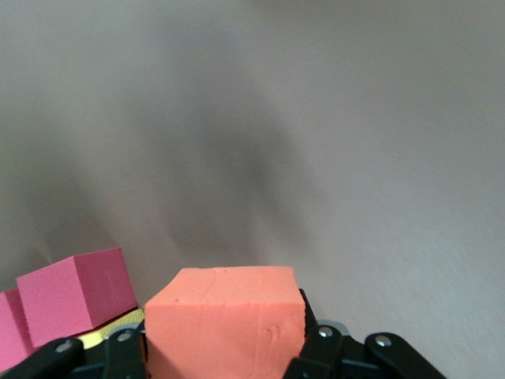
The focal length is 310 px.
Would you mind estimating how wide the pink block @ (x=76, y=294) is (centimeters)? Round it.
6 cm.

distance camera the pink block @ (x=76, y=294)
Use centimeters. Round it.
24 cm.

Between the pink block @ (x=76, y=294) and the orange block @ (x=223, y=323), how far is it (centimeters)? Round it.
19 cm.

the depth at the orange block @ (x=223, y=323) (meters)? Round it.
0.11 m.

